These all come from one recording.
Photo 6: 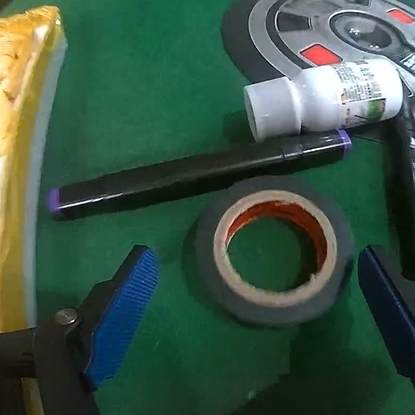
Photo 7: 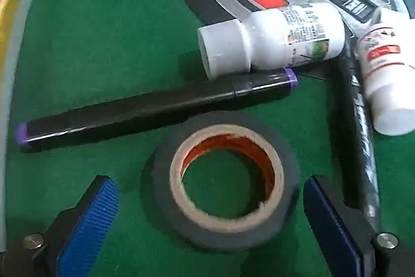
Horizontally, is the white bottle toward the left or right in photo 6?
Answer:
right
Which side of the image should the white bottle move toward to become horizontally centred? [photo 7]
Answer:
left
